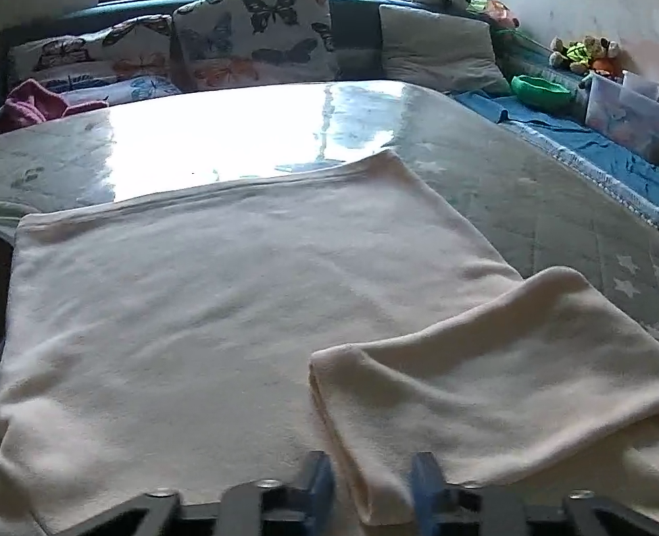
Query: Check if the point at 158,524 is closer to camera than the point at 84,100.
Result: Yes
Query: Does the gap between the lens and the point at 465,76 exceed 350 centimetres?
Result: No
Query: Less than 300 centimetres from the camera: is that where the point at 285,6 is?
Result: Yes
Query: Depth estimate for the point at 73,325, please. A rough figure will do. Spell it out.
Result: Twenty-one centimetres
